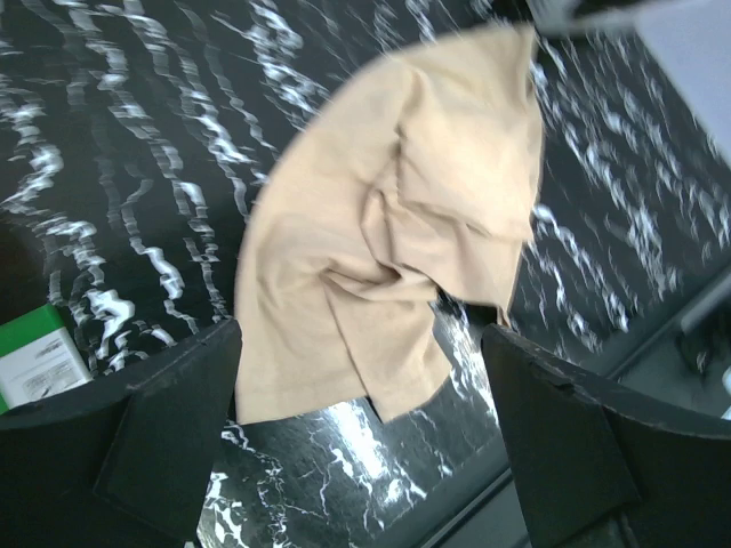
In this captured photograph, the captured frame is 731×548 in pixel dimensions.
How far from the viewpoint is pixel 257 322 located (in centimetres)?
41.0

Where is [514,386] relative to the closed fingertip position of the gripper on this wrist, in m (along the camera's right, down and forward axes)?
(0.043, 0.011, -0.025)

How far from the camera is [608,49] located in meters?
0.685

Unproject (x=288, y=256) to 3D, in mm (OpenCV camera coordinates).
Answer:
(-77, -21, 435)

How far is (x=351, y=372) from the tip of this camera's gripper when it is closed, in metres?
0.282

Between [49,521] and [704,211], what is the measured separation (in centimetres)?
81.1

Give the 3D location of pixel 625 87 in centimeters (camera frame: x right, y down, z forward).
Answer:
(39.4, -29.2, 67.3)

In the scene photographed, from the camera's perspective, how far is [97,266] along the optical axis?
0.383 m

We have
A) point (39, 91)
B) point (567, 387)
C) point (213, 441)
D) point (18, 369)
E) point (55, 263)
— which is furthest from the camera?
point (39, 91)

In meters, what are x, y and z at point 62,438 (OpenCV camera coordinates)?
(-0.042, 0.022, 0.060)

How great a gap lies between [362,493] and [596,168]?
1.679ft

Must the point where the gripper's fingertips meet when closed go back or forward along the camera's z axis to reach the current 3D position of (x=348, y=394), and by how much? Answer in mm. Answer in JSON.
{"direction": "forward", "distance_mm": 267}

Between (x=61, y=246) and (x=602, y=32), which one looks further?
(x=602, y=32)

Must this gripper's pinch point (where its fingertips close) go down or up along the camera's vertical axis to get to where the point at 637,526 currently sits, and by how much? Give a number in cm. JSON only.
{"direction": "down", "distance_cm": 2.1}

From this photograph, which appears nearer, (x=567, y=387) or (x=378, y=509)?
(x=567, y=387)

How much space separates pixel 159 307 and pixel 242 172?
0.155m

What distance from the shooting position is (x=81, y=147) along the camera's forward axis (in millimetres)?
406

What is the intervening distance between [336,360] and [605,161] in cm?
47.4

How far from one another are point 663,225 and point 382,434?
1.628ft

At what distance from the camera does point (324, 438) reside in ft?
1.319

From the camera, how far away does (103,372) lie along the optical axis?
362 millimetres

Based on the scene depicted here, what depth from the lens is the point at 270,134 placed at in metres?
0.468

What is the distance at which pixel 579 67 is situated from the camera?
65.2 cm

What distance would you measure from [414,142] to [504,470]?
1.200 ft

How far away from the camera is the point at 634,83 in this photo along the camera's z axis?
682 millimetres

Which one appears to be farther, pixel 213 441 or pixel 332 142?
pixel 332 142

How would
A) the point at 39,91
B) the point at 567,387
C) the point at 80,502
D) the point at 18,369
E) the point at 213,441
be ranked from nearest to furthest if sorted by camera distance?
the point at 80,502 → the point at 567,387 → the point at 213,441 → the point at 18,369 → the point at 39,91
